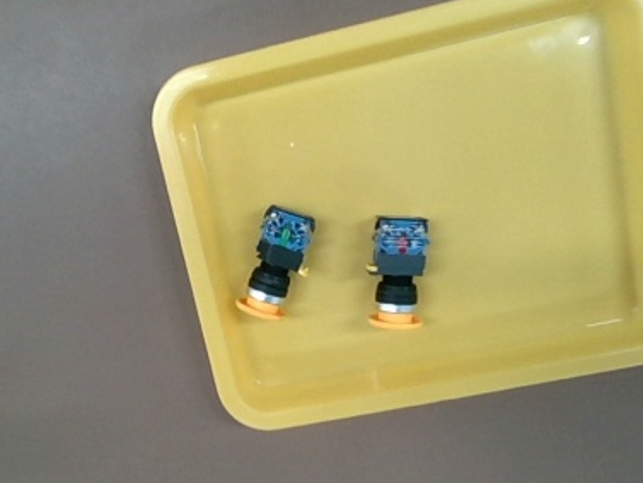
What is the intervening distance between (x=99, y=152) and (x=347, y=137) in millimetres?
181

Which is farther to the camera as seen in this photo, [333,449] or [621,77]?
[333,449]

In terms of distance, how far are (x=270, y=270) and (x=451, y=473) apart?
217 mm

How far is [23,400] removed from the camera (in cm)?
50.4

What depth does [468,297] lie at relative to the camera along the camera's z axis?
0.498 m

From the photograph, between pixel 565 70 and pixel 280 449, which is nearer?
pixel 565 70

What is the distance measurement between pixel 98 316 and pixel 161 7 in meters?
0.233

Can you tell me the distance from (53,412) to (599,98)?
1.532ft

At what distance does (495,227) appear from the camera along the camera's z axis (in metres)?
0.491

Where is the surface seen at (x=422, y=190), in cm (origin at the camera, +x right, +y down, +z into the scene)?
(7.0, -3.6, 48.6)

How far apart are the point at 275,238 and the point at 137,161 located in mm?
120

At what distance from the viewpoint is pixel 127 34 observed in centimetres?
46.5

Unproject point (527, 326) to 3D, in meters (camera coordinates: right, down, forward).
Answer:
(0.149, 0.063, 0.502)

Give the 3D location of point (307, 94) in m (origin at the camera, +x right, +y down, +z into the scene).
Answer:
(-0.011, -0.103, 0.474)

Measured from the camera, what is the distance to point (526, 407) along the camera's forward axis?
0.510 m

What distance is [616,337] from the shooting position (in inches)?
19.35

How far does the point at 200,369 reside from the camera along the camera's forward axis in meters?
0.502

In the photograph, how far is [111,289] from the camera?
1.614 feet

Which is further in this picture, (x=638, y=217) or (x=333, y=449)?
(x=333, y=449)

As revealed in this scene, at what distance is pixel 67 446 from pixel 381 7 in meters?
0.411

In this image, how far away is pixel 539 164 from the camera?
1.589 ft
